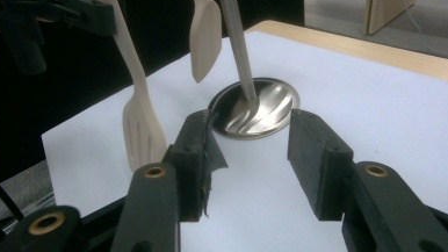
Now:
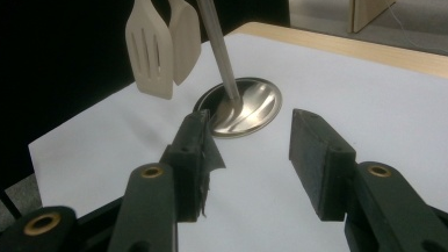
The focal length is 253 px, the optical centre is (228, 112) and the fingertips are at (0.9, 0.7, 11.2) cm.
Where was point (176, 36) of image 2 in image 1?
[199, 32]
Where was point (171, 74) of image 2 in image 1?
[191, 72]
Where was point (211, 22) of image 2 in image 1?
[233, 20]
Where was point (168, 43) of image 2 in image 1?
[192, 41]
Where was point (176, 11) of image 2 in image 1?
[200, 6]
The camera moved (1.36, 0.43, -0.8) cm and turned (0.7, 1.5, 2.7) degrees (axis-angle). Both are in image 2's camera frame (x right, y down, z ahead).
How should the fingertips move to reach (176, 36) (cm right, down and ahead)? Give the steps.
Same point in image 1: (199, 32)
Lens distortion: small, but the point shifts too little to triangulate reliably
Depth ≈ 33.8 cm
Right of the camera ≈ -6.8 cm
Down from the camera ≈ -10.2 cm
Offset = (right, down, depth) - fingertips = (-6.8, -10.2, 33.8) - (0.9, 0.7, 11.2) = (-7.7, -10.9, 22.6) cm
Would the fingertips close on that exact spot? no
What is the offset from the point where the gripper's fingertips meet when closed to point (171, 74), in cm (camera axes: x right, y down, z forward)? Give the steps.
Same point in image 1: (191, 72)
Lens distortion: small, but the point shifts too little to triangulate reliably
Depth ≈ 27.8 cm
Right of the camera = (x - centre x) * depth / focal length = (171 - 228) * 27.8 / 253 = -6.3 cm
Down from the camera = (y - centre y) * depth / focal length = (74 - 112) * 27.8 / 253 = -4.2 cm
Offset = (right, down, depth) - fingertips = (-6.3, -4.2, 27.8) - (0.9, 0.7, 11.2) = (-7.2, -4.9, 16.6) cm
Would the fingertips close on that exact spot? no
